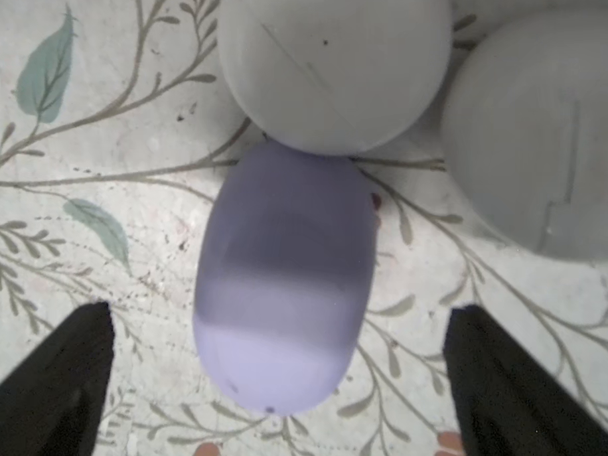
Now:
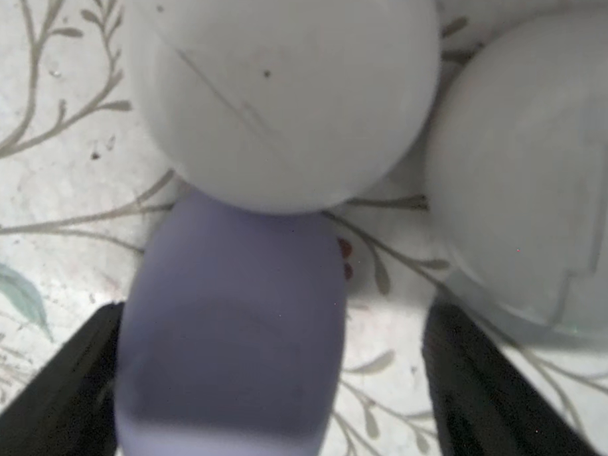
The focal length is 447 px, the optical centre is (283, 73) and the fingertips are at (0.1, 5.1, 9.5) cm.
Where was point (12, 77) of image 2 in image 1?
[122, 54]
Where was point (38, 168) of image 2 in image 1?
[135, 127]
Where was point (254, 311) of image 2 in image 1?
[309, 221]
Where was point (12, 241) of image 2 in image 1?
[107, 187]
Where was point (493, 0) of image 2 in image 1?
[496, 2]
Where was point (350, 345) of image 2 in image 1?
[377, 288]
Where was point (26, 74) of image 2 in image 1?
[133, 51]
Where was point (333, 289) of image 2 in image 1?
[367, 219]
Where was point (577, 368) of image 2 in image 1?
[571, 317]
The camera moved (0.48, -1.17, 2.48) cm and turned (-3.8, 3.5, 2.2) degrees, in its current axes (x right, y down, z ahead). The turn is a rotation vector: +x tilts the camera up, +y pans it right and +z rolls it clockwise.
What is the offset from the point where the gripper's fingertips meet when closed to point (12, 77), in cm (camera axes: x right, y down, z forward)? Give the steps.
Match in image 1: (122, 54)
Lens distortion: small
Without the rotation = (122, 54) rotated by (3.8, -3.5, -2.2) degrees = (88, 30)
Shift in x = 88 - 12 = 76 px
Pixels from centre = 88 - 283 = -195 px
Depth = (focal length * move right - pixels from centre * move ahead) / shift = (447 * 0.48 - (-195) * 2.48) / 76 = (214.56 - (-483.6)) / 76 = 698.16 / 76 = 9.2 cm
Right of the camera = (x - centre x) * depth / focal length = (12 - 283) * 9.2 / 447 = -5.6 cm
Down from the camera = (y - centre y) * depth / focal length = (77 - 73) * 9.2 / 447 = 0.1 cm
Offset = (right, down, depth) - fingertips = (-5.6, 0.1, 9.2) - (0.1, 5.1, 9.5) = (-5.7, -5.0, -0.3) cm
Between the fingers? no
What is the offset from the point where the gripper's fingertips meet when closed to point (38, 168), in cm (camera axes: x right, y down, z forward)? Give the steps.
Match in image 1: (135, 127)
Lens distortion: small
Without the rotation = (135, 127) rotated by (3.8, -3.5, -2.2) degrees = (107, 104)
Shift in x = 107 - 38 = 69 px
Pixels from centre = 107 - 283 = -176 px
Depth = (focal length * move right - pixels from centre * move ahead) / shift = (447 * 0.48 - (-176) * 2.48) / 69 = (214.56 - (-436.48)) / 69 = 651.04 / 69 = 9.4 cm
Right of the camera = (x - centre x) * depth / focal length = (38 - 283) * 9.4 / 447 = -5.2 cm
Down from the camera = (y - centre y) * depth / focal length = (168 - 73) * 9.4 / 447 = 2.0 cm
Offset = (right, down, depth) - fingertips = (-5.2, 2.0, 9.4) - (0.1, 5.1, 9.5) = (-5.3, -3.1, -0.1) cm
Between the fingers? no
